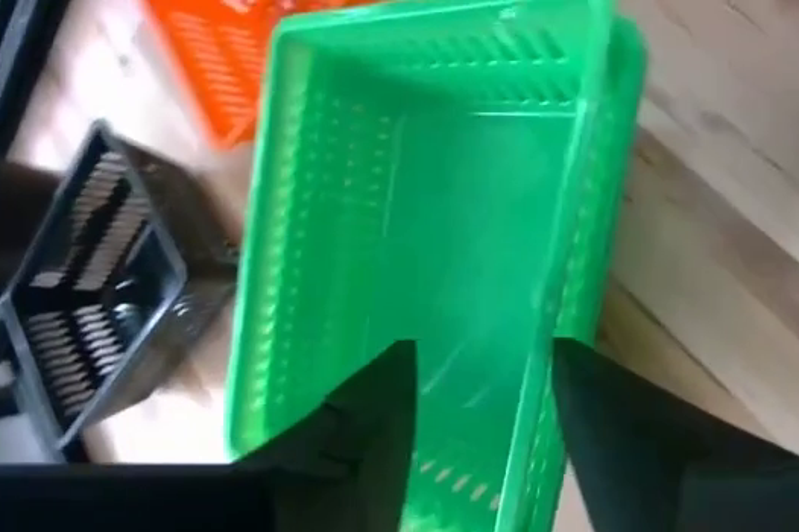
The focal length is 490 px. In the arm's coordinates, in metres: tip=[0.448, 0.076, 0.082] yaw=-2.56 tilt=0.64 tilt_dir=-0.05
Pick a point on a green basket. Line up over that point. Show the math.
Green basket: pixel (410, 198)
Where the gripper would land: (598, 329)
Offset right in the image ≈ -0.067 m
Offset up in the image ≈ 0.053 m
Image right, in the arm's axes = (cos(yaw), sin(yaw)) = (cos(-2.56), sin(-2.56)) = (-0.836, -0.549)
Image up, in the arm's axes = (-sin(yaw), cos(yaw)) = (0.549, -0.836)
Move = offset right × image right + offset up × image up = -0.067 × (-0.836, -0.549) + 0.053 × (0.549, -0.836) = (0.085, -0.008) m
New position = tip + move = (0.448, 0.076) + (0.085, -0.008) = (0.533, 0.068) m
Length of the move = √(0.085² + (-0.008)²) = 0.085 m
Lined up before moving (within 0.02 m)? 0.085 ≥ 0.02, so no
